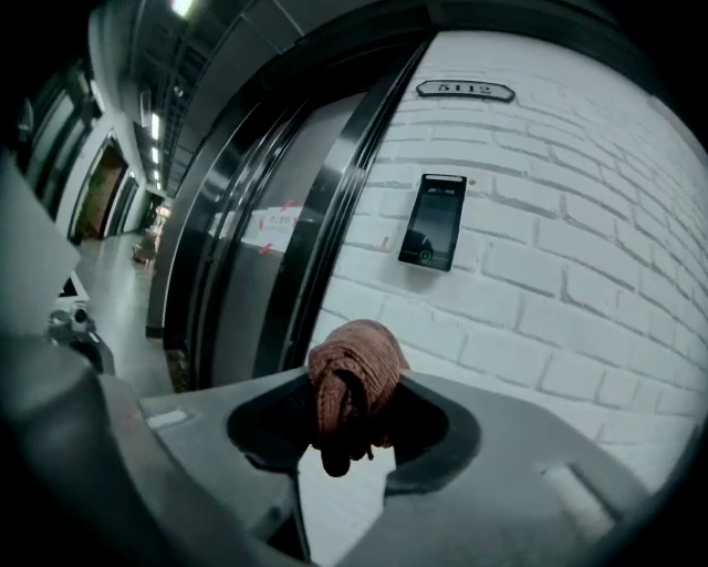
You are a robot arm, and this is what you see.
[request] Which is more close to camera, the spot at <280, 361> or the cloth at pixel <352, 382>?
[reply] the cloth at pixel <352, 382>
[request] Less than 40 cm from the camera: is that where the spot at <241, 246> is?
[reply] no
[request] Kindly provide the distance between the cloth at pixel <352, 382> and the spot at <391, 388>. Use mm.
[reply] about 26 mm
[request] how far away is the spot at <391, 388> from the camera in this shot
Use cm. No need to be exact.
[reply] about 8 cm
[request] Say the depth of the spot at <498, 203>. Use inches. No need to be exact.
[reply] about 8 in
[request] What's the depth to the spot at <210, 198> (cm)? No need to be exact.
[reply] about 137 cm
